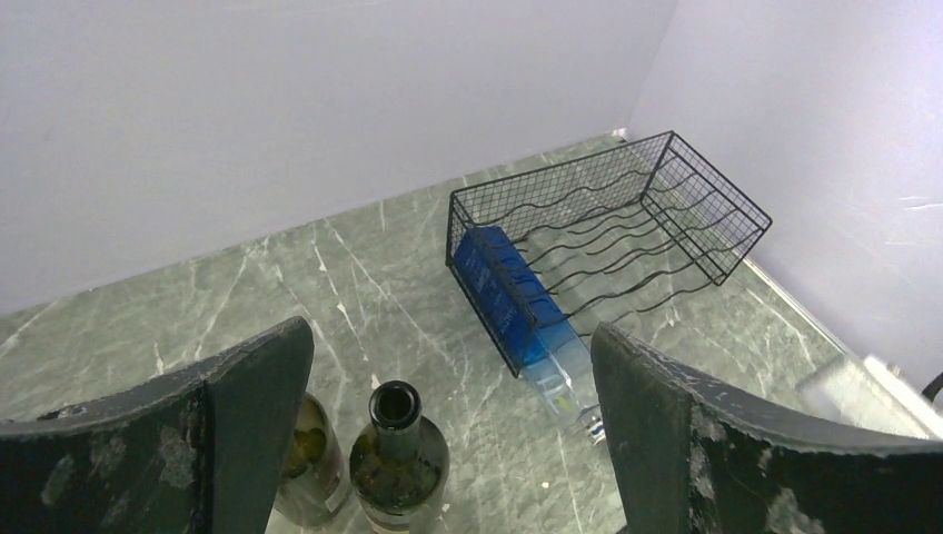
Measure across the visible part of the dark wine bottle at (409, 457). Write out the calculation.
Actual size ≈ 7.1 cm
Edges: (350, 457), (448, 457)
Size in pixels = 448 - 350 = 98 px
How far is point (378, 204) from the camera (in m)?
0.764
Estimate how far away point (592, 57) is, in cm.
77.6
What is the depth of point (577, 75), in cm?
79.2
